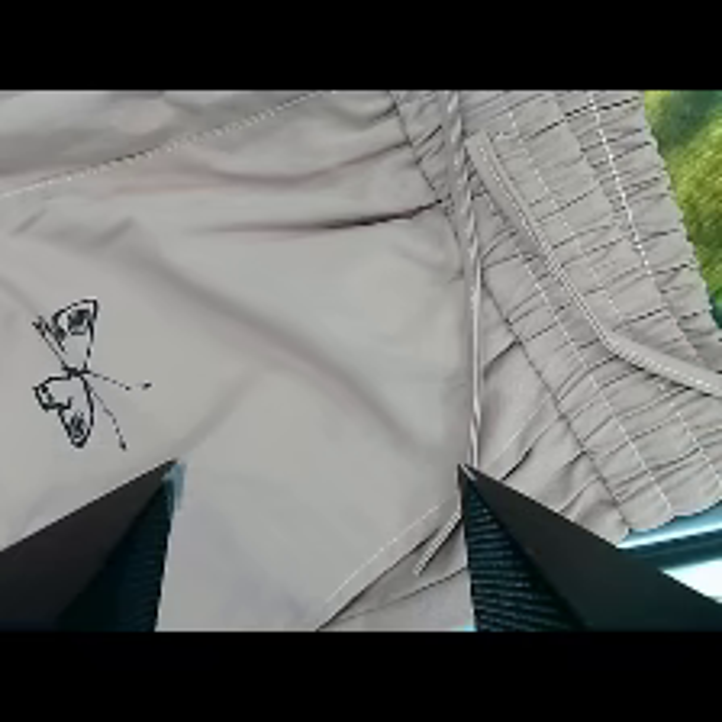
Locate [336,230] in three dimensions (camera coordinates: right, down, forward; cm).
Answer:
(1.0, -7.2, 31.3)

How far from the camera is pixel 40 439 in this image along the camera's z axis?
0.372 metres

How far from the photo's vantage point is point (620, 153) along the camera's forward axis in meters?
0.277

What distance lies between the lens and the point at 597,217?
0.924 feet

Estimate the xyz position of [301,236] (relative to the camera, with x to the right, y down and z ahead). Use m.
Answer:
(-0.005, -0.071, 0.318)

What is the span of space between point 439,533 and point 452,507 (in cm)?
1.2

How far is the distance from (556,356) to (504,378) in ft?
0.072

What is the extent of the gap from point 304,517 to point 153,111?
19.2 centimetres

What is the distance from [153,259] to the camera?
0.339 m

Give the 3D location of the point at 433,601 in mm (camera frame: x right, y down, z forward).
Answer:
(53, 88, 325)

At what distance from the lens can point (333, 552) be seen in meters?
0.335

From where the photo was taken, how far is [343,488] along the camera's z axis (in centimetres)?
32.9

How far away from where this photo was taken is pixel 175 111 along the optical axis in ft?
1.053

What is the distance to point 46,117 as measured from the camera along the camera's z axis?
334 mm

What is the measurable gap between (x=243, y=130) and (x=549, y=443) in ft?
0.604

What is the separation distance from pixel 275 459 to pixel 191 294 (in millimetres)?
84

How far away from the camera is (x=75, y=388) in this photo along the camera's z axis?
0.362 m

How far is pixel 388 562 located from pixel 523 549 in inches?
9.69
